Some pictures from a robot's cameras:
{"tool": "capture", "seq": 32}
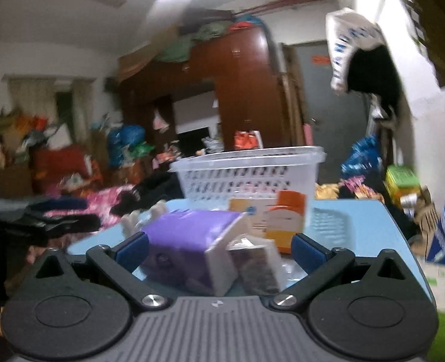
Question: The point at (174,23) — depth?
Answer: About 3.00 m

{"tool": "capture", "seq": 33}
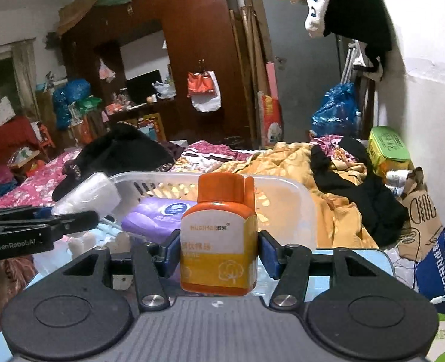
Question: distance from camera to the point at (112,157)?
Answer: About 1.23 m

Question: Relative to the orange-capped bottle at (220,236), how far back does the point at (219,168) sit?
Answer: About 1.06 m

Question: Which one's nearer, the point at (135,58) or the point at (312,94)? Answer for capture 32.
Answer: The point at (312,94)

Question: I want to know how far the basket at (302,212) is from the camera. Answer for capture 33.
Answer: About 0.20 m

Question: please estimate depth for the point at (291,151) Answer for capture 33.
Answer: About 1.09 m

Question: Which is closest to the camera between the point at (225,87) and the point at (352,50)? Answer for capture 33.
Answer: The point at (352,50)

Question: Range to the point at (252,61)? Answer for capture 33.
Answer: About 2.25 m

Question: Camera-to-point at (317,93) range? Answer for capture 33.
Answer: About 2.24 m

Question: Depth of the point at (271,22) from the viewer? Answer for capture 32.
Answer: About 2.69 m

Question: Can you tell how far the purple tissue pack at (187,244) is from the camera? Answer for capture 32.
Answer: About 0.21 m

